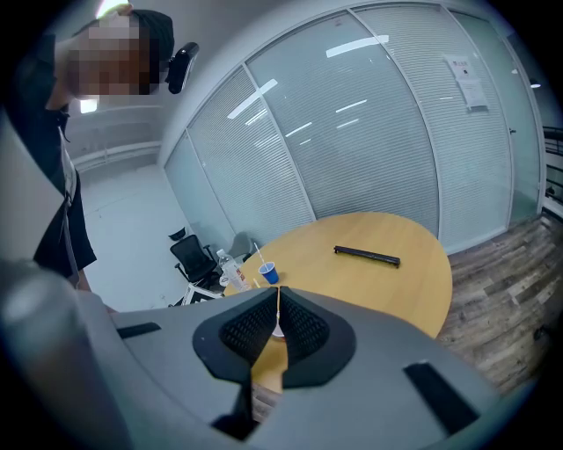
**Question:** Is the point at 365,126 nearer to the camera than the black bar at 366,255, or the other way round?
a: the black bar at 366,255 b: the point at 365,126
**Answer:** a

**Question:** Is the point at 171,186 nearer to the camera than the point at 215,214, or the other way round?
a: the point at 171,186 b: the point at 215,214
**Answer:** b

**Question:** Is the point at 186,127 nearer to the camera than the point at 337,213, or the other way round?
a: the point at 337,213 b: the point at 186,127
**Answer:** a

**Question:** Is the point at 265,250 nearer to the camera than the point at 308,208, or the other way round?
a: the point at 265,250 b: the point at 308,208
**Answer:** a

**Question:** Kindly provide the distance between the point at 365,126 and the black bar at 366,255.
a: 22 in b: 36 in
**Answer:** b

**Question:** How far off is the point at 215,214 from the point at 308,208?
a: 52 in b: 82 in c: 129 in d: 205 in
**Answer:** a

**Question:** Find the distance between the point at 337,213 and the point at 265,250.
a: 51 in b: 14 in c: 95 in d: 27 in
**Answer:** d

